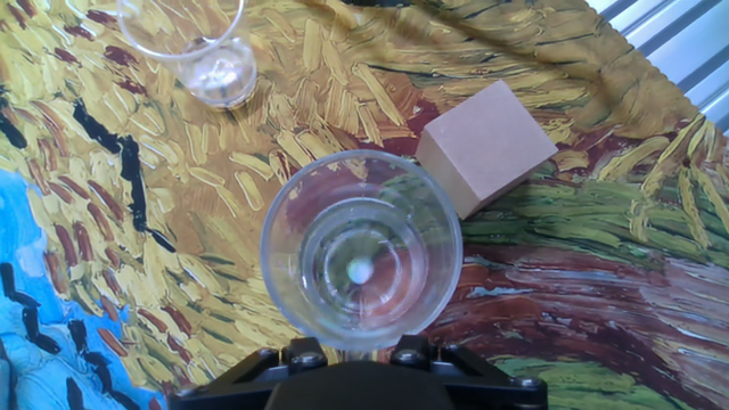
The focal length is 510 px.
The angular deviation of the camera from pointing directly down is 14 degrees.
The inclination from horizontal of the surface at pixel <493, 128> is 1 degree.
